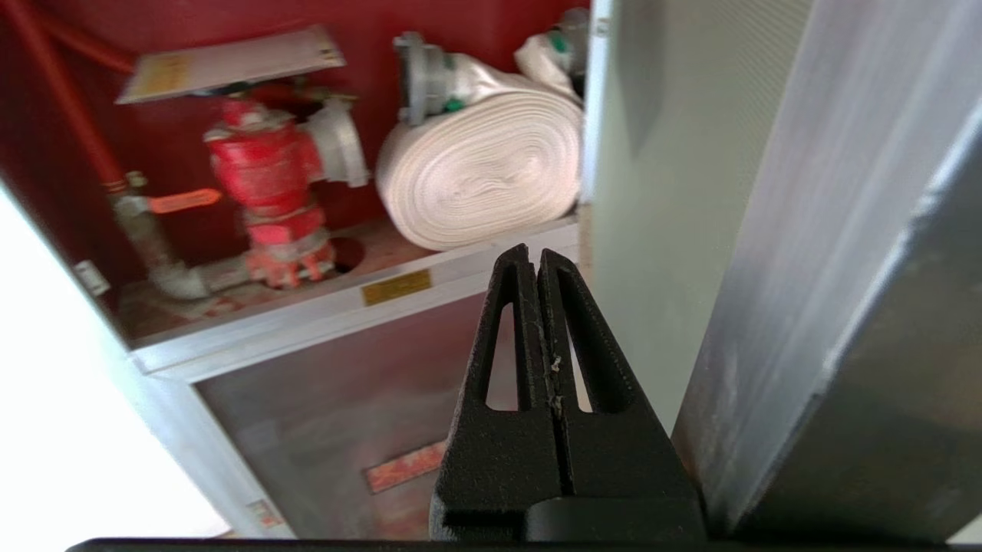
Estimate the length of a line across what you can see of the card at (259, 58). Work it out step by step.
Real span ≈ 19.4 cm
Edge pixels: (128, 81), (335, 45)
Span in the image = √((335 - 128)² + (81 - 45)²) = 210 px
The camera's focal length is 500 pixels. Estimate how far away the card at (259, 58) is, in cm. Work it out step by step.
Depth = focal length · real span / span in the image = 500 · 19.4 / 210 = 46.2 cm
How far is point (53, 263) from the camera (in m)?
0.47
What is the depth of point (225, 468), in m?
0.73
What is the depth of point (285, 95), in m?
0.58
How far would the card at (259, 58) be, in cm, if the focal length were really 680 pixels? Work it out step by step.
Depth = focal length · real span / span in the image = 680 · 19.4 / 210 = 62.8 cm
